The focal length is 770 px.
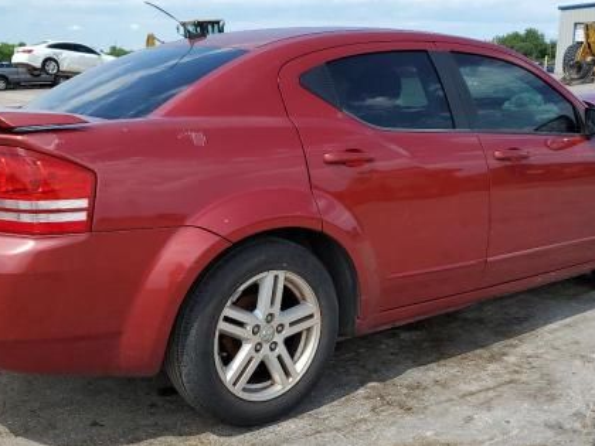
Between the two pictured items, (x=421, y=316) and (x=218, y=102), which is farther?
(x=421, y=316)

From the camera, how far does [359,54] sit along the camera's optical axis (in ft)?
11.2

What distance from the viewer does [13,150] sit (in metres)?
2.52

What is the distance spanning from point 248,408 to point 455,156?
1.48m

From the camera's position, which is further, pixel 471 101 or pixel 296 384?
pixel 471 101

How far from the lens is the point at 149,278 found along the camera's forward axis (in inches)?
105

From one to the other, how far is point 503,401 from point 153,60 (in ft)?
7.14

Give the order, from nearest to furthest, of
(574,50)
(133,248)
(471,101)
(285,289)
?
(133,248), (285,289), (471,101), (574,50)

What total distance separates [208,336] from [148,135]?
757 millimetres

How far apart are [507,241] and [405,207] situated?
2.48ft

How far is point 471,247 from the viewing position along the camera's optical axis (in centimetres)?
363

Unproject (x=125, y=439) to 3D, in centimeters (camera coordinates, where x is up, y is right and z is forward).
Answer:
(-83, -66, 294)

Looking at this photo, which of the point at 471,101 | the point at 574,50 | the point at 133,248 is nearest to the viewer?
the point at 133,248

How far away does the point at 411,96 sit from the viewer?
11.6 ft

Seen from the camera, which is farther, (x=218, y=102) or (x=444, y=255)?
(x=444, y=255)

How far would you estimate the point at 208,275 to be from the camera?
9.22ft

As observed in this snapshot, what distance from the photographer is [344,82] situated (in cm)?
331

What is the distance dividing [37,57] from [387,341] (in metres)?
31.9

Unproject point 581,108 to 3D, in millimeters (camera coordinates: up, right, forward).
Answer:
(648, 1603, 4332)

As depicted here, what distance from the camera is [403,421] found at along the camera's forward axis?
3092 millimetres

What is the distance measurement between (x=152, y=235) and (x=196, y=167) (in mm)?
292

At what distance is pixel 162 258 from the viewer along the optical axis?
2.67 m

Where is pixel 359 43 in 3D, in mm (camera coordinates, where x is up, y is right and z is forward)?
(804, 275, 3435)
